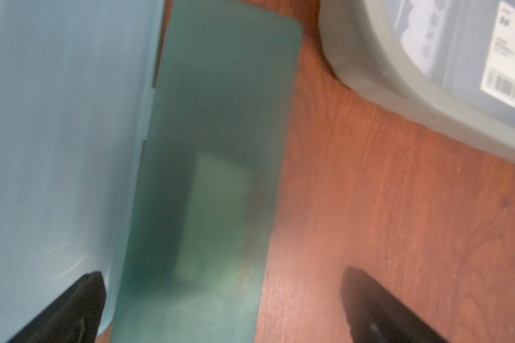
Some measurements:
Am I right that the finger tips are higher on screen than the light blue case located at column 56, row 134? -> No
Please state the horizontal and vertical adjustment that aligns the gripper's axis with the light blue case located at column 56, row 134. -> Left: 79 mm, then up: 34 mm
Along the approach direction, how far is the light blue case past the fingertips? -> 45 mm
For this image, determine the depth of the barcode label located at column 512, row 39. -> 158 mm
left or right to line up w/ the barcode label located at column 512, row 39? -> Right
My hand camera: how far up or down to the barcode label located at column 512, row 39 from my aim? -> Up: 66 mm
